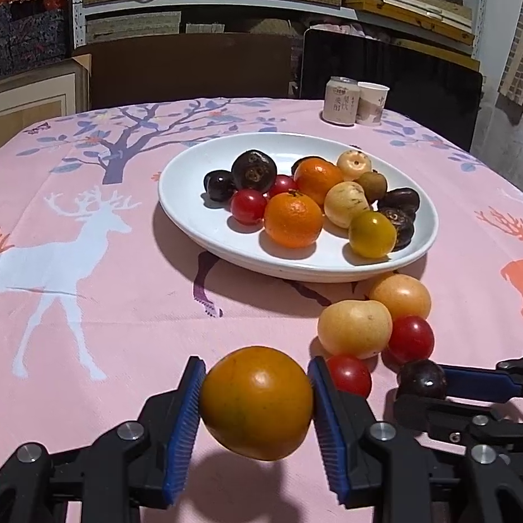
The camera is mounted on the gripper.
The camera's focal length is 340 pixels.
A gripper closing on the orange tomato needs an opening of about 3.6 cm.
